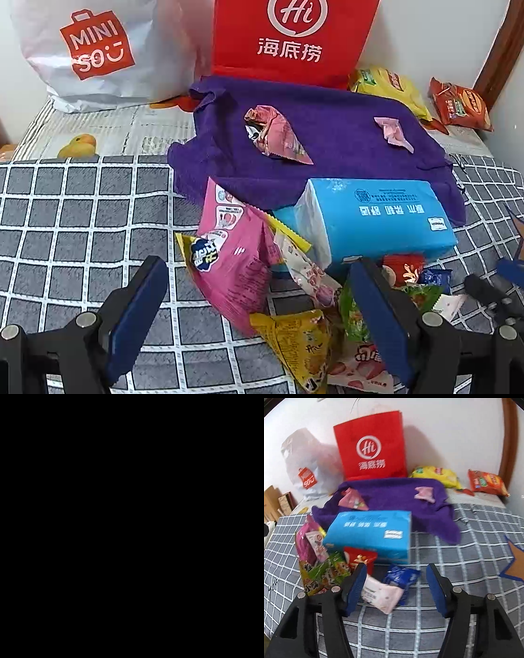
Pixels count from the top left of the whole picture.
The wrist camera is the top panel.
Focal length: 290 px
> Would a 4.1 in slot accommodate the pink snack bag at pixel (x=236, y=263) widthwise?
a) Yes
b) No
a
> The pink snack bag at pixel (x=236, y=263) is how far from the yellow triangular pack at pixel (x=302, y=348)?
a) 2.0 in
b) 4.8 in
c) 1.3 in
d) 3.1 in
d
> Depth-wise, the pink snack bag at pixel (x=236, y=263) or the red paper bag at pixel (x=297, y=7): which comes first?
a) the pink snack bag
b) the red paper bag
a
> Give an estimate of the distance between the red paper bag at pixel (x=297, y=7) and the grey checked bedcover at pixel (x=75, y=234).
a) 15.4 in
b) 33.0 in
a
